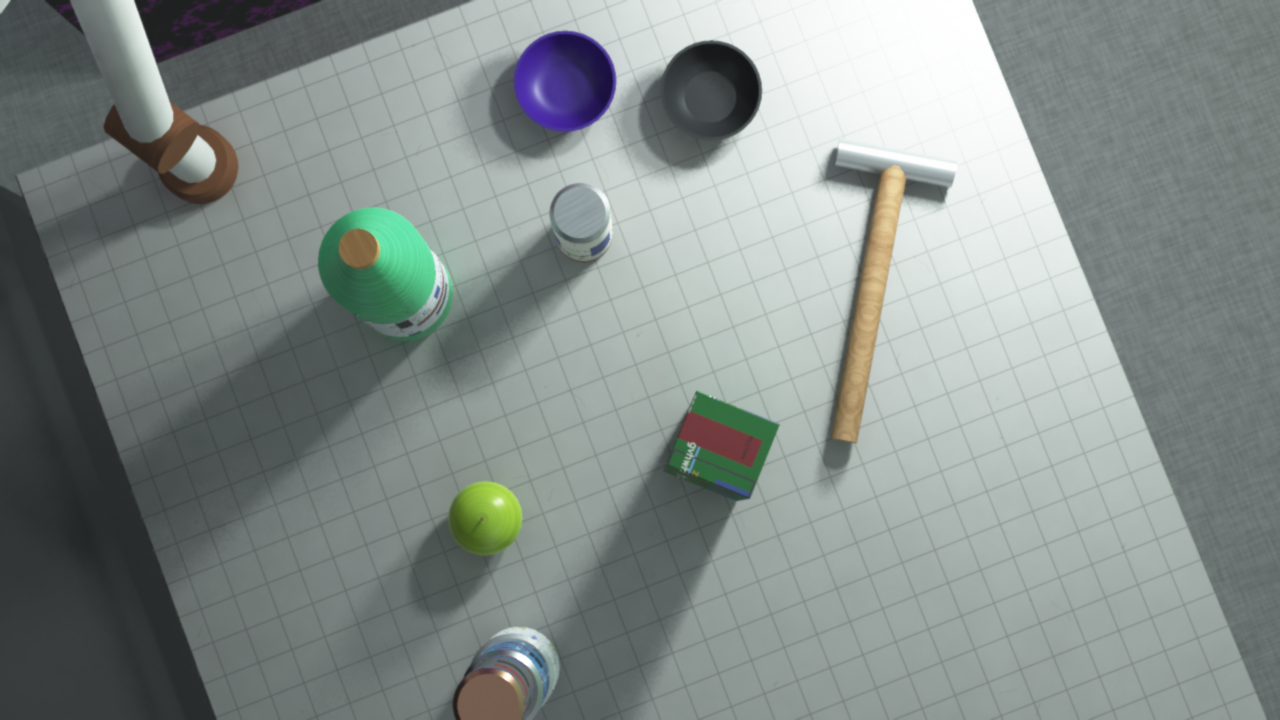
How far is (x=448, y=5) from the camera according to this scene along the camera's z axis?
9.001 ft

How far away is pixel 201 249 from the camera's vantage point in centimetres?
183.0

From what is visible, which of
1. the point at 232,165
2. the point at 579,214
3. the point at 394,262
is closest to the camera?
the point at 394,262

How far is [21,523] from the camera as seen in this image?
1.55 m

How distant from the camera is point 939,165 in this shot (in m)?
1.81

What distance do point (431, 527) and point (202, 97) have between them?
1.14m

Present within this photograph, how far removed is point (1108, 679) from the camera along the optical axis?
5.901 ft

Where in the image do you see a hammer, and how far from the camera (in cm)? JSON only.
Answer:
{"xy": [877, 262], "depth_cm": 180.4}

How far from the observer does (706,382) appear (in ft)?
5.97

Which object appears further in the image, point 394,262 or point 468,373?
point 468,373

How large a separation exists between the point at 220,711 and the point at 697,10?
0.79 meters

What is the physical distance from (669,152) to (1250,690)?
0.73 meters

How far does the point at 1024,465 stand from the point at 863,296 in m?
0.22

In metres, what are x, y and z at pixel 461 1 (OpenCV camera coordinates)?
(-0.250, -0.501, 2.744)

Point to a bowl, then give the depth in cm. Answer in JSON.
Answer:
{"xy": [565, 81], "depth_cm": 183.9}

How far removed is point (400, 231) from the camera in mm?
1577

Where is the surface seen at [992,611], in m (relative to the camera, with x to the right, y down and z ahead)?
(0.324, 0.231, 1.804)

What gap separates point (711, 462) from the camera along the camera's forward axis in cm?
160.0

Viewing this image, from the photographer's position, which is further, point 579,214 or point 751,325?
point 751,325
